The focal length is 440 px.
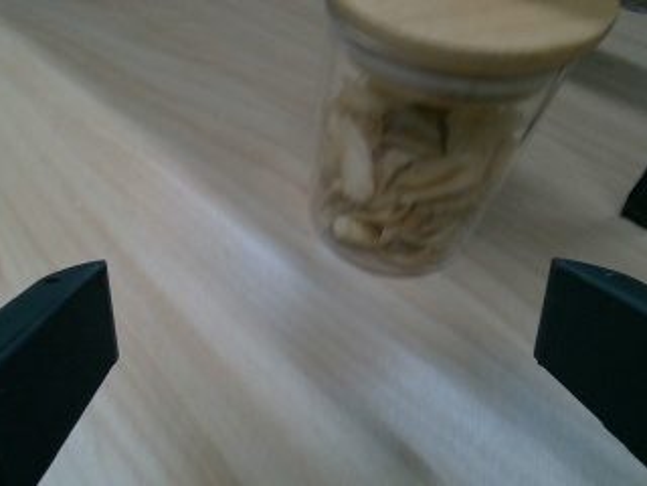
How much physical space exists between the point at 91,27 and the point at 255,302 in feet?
0.810

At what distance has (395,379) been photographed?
0.163 meters

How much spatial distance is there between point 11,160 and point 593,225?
287 millimetres

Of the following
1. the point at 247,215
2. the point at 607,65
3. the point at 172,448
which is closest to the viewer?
the point at 172,448

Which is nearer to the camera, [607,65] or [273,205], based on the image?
[273,205]

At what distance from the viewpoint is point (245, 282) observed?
18.1cm

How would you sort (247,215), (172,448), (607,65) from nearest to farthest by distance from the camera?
(172,448) < (247,215) < (607,65)

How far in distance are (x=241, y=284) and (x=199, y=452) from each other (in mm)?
65

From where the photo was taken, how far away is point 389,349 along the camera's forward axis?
170 mm

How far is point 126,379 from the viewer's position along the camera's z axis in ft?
0.495

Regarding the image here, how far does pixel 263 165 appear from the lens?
0.224 metres

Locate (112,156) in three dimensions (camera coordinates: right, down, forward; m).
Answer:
(-0.109, -0.045, 0.218)

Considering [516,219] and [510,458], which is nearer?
[510,458]

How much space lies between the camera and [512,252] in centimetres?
20.4

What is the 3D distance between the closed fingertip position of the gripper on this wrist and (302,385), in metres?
0.063

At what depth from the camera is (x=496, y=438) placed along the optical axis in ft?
0.506

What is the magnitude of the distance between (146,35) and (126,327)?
0.724 feet

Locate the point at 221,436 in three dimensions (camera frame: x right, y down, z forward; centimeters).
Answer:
(-3.4, 6.4, 14.4)

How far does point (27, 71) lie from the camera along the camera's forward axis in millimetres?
253

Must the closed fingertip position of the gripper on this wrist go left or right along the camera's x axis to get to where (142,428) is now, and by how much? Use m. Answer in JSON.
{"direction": "left", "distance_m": 0.059}

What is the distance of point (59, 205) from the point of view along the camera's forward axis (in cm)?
19.6

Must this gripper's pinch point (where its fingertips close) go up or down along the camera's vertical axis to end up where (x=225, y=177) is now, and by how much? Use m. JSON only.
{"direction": "up", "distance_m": 0.039}

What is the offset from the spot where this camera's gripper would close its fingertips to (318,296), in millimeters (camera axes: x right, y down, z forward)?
(-1, 15, 68)

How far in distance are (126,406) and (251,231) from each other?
8.7 centimetres

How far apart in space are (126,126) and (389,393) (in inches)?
7.53

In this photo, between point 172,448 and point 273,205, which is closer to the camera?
point 172,448

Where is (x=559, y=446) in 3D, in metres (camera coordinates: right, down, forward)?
(0.079, 0.068, 0.155)
